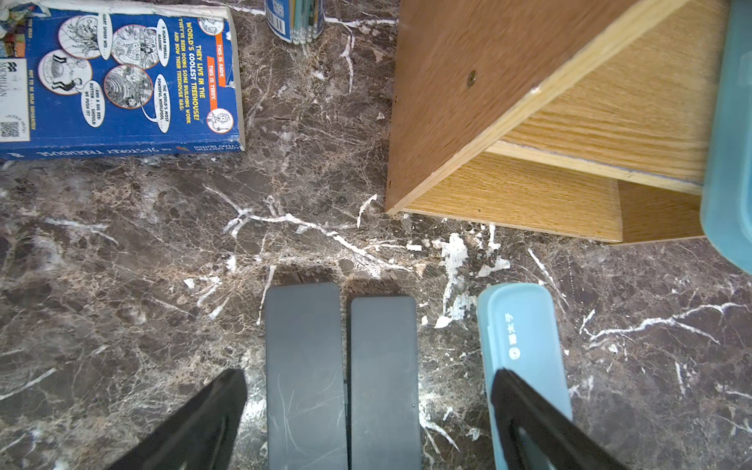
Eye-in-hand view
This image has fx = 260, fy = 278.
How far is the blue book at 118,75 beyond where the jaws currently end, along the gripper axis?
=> ~20.8 centimeters
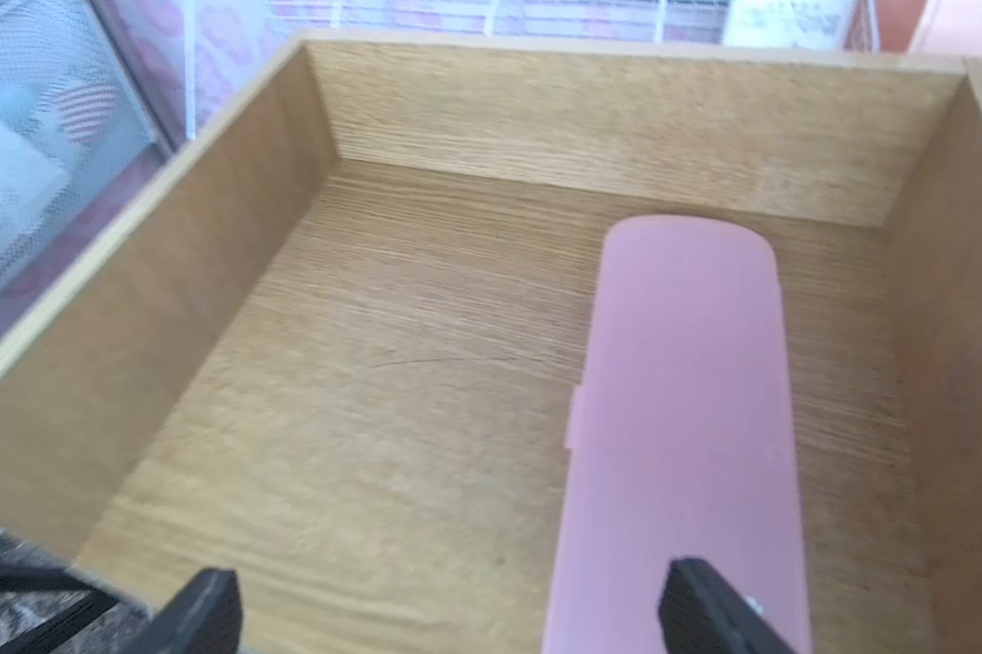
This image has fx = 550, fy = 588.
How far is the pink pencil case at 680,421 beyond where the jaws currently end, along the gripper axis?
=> ~10.2 centimeters
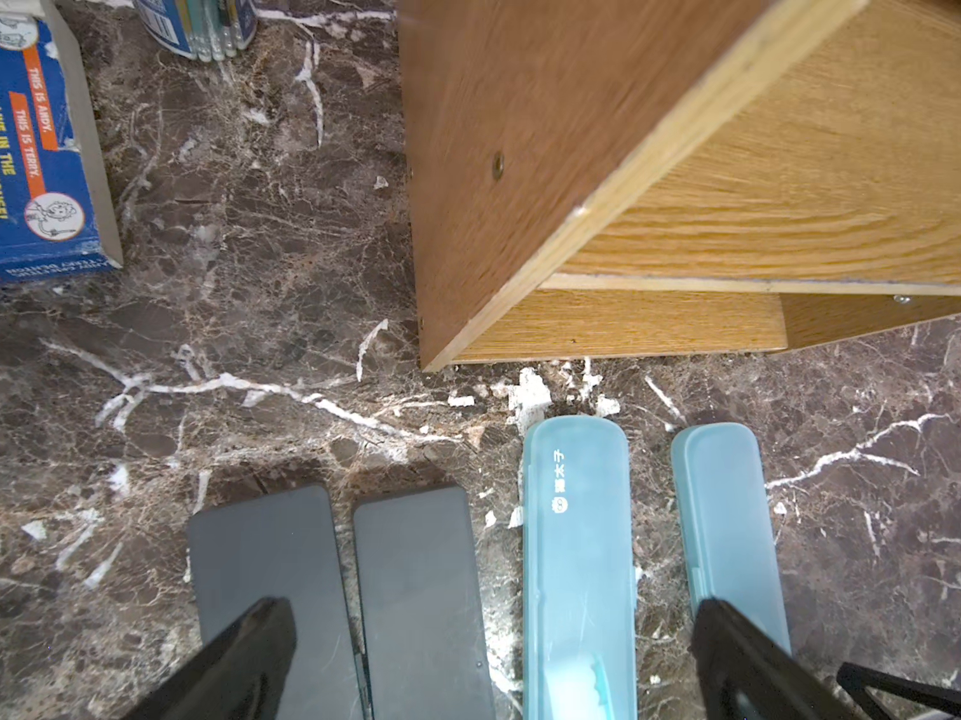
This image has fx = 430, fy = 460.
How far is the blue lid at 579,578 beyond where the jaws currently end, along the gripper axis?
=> ~13.3 centimeters
